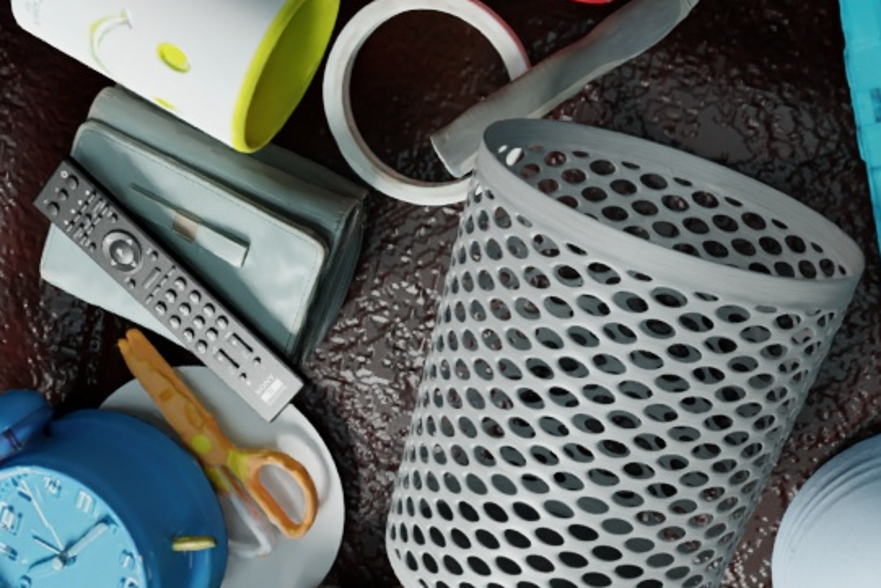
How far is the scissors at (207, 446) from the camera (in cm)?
70.6
